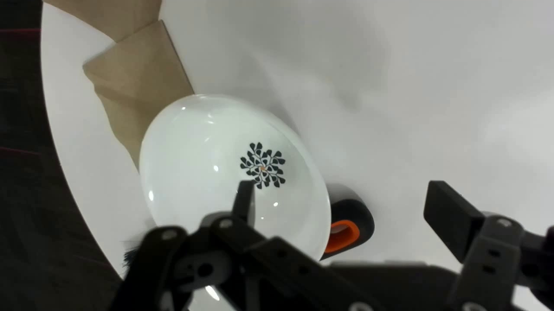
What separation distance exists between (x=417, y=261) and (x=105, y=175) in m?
0.31

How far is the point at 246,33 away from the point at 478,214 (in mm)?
180

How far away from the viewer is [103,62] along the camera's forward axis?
0.28 metres

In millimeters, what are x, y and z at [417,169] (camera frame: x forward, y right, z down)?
(220, 95, 9)

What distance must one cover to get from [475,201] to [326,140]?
0.358 feet

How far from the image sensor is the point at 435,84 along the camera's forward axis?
0.644ft

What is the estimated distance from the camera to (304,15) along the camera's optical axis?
20.7 cm

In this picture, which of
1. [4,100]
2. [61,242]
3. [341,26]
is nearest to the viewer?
[341,26]

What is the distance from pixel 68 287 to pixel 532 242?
7.944 ft

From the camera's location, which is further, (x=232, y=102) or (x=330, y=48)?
(x=330, y=48)

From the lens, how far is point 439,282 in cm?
8.8

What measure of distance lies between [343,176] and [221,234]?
0.493ft

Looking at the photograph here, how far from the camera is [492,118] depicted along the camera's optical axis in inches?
7.59

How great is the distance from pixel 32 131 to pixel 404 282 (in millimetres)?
1848

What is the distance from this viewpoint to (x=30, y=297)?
2.17 metres

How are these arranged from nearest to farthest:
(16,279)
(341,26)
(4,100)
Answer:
(341,26) < (4,100) < (16,279)

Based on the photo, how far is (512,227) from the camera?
0.367ft

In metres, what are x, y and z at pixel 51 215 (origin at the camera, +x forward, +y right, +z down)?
(1.710, -1.231, 0.318)

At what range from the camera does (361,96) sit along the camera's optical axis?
21.5 centimetres

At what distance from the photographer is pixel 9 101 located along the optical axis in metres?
1.46

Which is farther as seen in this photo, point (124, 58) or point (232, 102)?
point (124, 58)

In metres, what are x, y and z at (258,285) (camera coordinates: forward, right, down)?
(0.097, -0.007, 0.039)

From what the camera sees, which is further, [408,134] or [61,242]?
[61,242]
